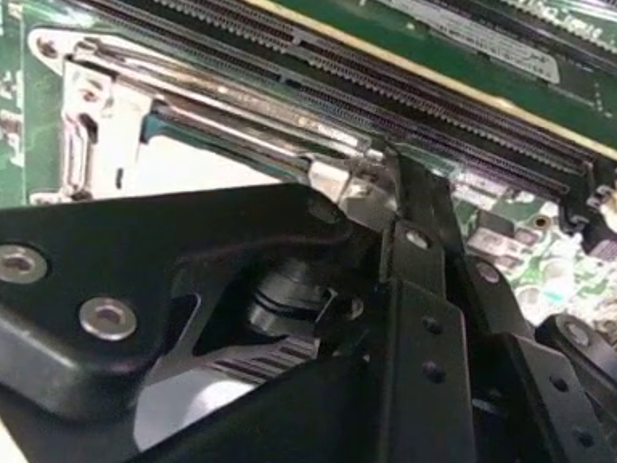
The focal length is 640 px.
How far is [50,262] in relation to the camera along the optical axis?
0.252ft

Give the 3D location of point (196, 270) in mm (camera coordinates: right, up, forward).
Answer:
(-15, -5, 91)

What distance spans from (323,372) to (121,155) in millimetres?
102

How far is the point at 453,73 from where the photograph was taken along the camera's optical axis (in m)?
0.103

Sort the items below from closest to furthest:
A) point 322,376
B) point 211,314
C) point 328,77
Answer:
point 322,376 → point 211,314 → point 328,77

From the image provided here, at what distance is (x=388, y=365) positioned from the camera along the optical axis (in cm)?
7.9

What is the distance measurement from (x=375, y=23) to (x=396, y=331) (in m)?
0.052

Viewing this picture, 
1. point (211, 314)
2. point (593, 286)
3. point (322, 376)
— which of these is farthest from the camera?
point (593, 286)

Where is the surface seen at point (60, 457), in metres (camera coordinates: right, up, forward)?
(-0.025, -0.023, 0.068)

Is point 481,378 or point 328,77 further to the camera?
point 328,77

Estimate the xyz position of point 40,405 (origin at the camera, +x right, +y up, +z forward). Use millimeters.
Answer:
(-29, -19, 71)

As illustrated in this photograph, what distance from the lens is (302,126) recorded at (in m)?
0.153

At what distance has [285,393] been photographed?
7.9 centimetres

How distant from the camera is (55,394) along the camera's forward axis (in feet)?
0.229

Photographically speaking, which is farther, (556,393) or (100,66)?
(100,66)

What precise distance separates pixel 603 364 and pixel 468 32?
0.064 meters

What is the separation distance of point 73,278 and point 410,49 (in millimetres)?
63

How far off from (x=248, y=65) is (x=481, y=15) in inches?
2.09

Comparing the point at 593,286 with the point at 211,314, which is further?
the point at 593,286

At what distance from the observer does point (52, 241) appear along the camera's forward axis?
7.9cm

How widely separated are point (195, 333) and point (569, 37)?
9.1 centimetres

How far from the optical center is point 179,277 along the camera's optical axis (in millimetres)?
87

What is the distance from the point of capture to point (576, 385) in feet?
0.299
